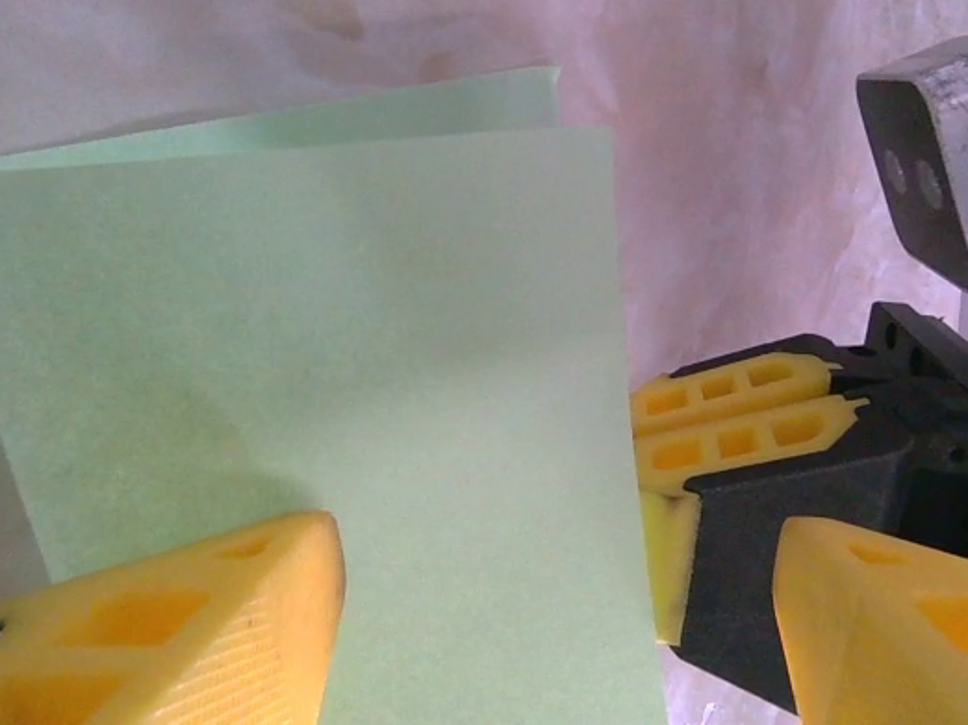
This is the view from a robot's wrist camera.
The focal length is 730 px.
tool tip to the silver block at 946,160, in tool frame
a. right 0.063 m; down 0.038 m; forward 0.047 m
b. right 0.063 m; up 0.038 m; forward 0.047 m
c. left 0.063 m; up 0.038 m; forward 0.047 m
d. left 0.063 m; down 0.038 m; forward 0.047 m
b.
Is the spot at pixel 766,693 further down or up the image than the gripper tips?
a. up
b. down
b.
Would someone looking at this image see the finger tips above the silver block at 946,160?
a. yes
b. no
b.
